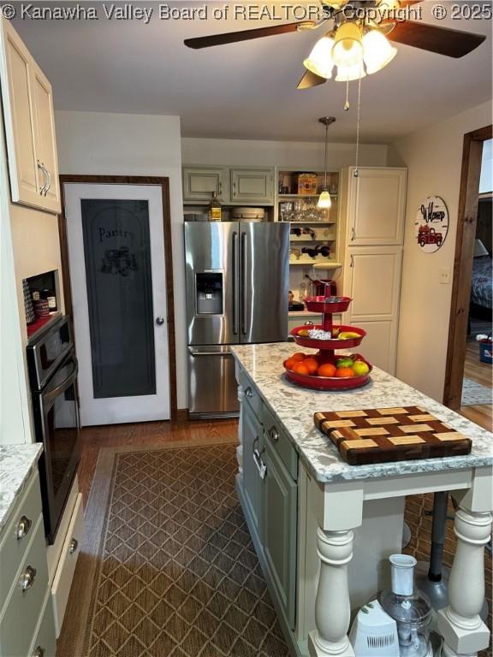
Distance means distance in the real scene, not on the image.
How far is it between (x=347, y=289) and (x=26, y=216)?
10.7 ft

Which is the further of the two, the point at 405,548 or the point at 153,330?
the point at 153,330

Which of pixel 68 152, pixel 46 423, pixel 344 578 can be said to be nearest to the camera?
pixel 344 578

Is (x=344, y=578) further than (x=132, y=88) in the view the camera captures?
No

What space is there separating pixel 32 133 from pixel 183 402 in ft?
8.85

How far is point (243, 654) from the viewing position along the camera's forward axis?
5.53 feet

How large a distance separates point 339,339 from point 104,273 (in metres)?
2.43

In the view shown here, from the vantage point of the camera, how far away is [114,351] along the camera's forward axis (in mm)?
3756

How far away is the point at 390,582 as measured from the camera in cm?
161

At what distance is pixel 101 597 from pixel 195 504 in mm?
781

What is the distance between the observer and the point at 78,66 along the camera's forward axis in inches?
97.0

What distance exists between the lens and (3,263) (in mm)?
1387

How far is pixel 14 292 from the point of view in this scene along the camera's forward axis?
55.4 inches

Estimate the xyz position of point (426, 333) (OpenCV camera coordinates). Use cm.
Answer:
(163, 4, 398)

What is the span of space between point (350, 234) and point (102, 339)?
2461 millimetres

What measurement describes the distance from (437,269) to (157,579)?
10.5ft

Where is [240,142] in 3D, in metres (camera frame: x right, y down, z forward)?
(-0.05, -1.80, 4.27)

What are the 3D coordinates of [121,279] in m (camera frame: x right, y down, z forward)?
(-1.04, -0.41, 3.65)

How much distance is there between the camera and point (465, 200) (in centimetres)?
345

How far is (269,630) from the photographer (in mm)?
1786

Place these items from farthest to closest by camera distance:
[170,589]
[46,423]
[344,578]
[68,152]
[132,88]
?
[68,152], [132,88], [170,589], [46,423], [344,578]

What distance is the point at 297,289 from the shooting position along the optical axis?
466cm

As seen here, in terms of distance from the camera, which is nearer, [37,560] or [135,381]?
[37,560]
